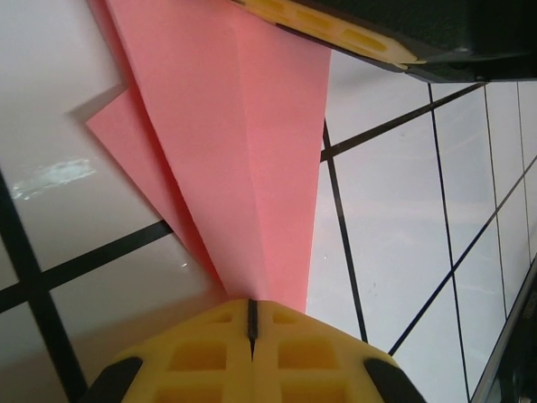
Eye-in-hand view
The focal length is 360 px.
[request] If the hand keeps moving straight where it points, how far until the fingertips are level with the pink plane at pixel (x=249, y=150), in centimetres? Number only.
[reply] 2.8
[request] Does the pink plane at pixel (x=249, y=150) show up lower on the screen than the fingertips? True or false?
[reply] False.
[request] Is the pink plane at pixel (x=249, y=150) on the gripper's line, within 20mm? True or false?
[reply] False.
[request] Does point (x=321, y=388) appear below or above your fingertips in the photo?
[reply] Below.
